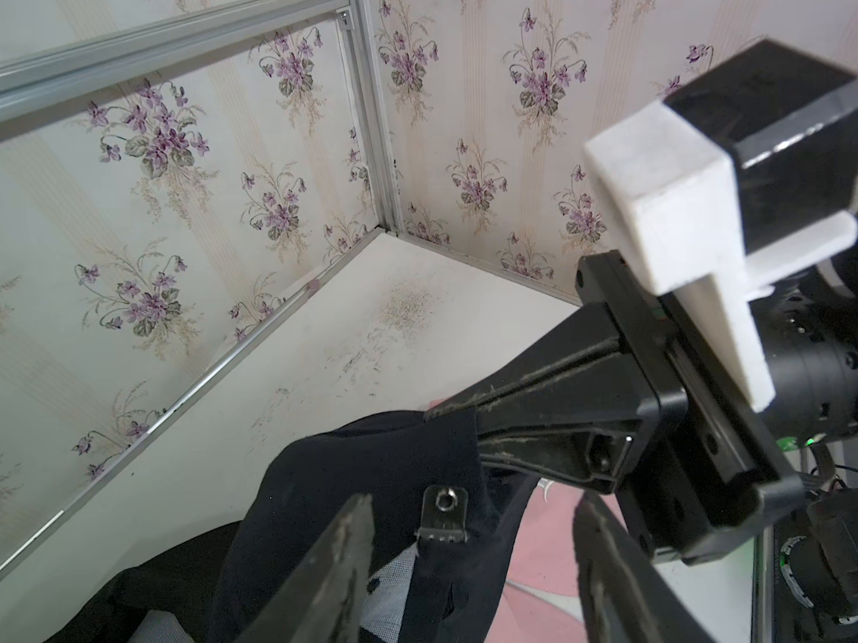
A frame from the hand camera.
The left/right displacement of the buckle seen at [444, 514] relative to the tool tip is 0.010 m to the left.
